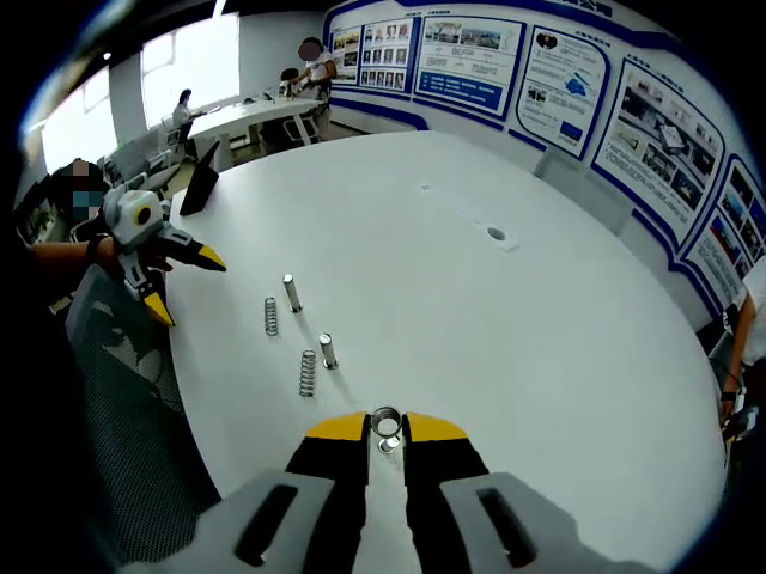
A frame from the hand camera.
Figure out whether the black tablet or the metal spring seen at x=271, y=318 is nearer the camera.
the metal spring

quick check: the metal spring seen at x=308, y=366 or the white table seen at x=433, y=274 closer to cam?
the metal spring

